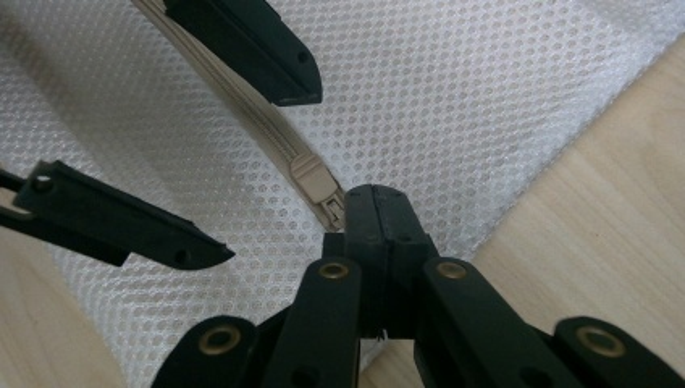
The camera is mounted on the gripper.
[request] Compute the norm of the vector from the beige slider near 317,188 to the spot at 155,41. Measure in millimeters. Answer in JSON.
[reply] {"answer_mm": 89}
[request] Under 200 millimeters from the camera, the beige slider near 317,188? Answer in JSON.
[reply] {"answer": true}
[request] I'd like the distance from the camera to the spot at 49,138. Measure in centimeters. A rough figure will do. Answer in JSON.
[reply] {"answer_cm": 13}
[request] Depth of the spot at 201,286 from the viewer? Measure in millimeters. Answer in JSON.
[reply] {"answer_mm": 109}
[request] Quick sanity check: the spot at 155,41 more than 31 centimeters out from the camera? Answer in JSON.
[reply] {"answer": false}
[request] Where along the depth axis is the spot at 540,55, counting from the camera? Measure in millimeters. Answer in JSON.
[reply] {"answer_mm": 120}
